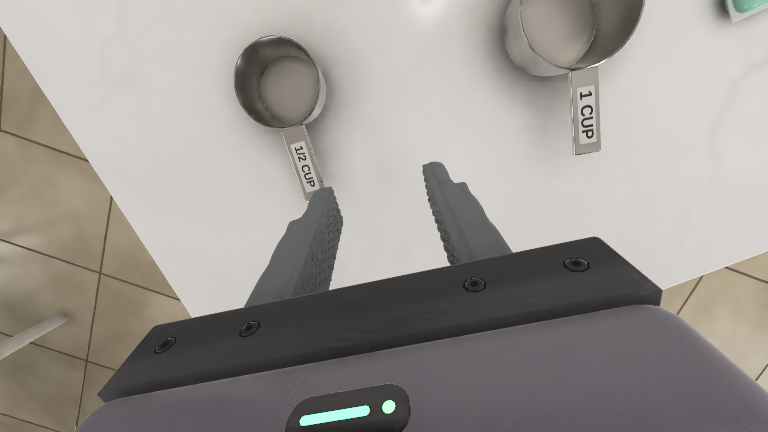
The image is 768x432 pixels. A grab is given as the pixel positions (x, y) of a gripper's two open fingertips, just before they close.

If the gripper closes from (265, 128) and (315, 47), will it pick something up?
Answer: Yes

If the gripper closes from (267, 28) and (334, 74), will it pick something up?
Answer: Yes

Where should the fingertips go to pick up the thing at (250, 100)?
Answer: [[255, 126], [313, 39]]

